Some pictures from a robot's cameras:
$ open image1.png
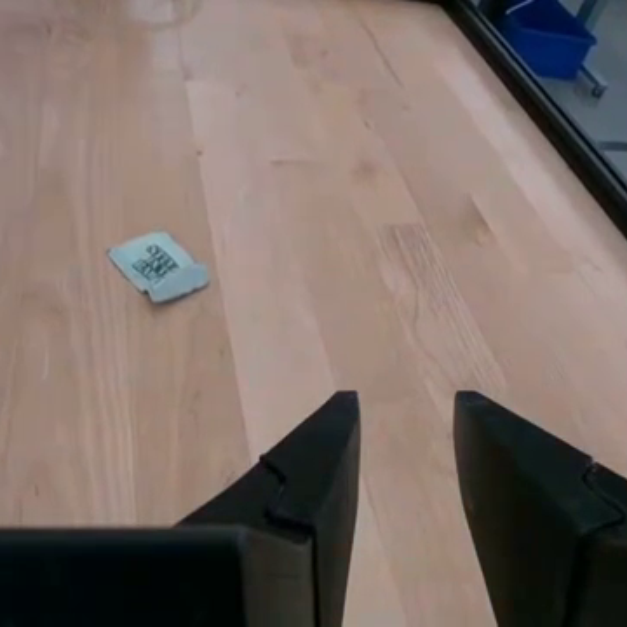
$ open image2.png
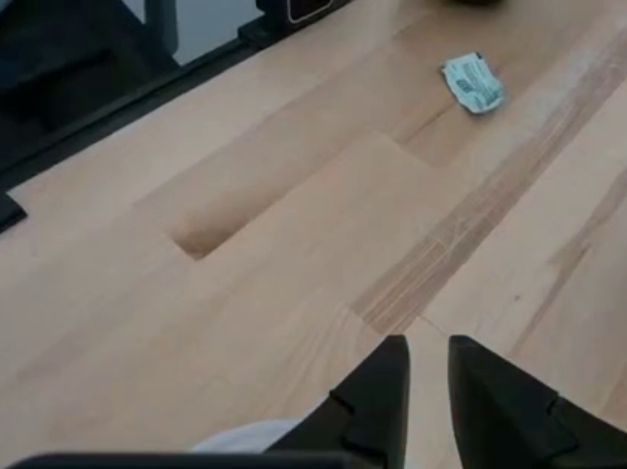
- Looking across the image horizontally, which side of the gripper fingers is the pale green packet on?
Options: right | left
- right
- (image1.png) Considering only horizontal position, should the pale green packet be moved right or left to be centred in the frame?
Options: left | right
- right
